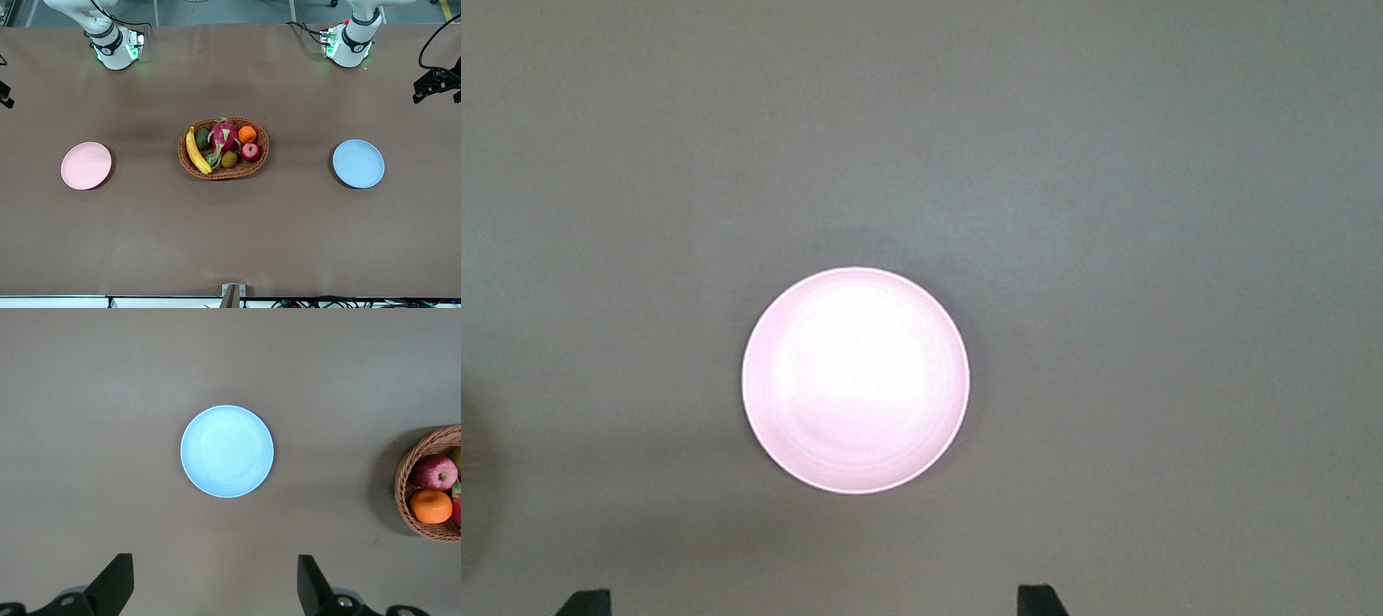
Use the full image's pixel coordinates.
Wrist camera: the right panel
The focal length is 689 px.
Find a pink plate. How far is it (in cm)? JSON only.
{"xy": [853, 378], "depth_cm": 61.3}
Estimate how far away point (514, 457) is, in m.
0.623
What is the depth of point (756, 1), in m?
0.600
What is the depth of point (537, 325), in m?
0.615
